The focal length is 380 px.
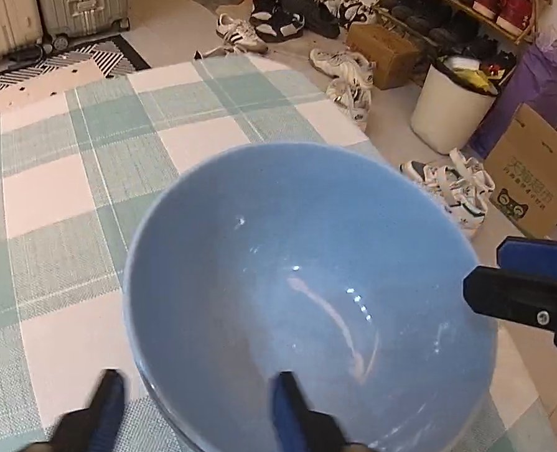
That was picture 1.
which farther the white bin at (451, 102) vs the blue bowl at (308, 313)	white bin
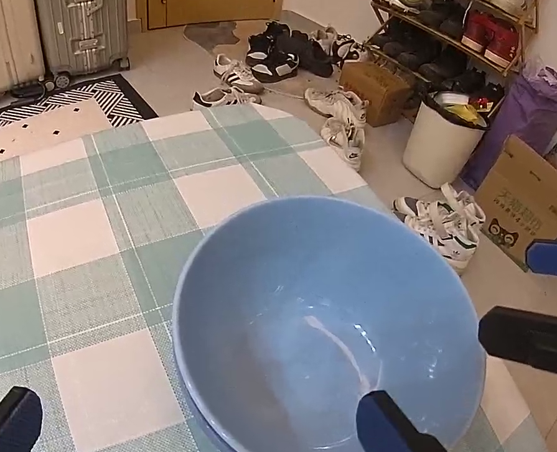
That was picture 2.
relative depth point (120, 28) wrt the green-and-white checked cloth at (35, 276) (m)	0.944
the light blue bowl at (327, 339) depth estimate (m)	0.249
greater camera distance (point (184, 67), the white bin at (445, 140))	point (184, 67)
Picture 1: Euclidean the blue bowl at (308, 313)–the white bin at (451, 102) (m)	1.069
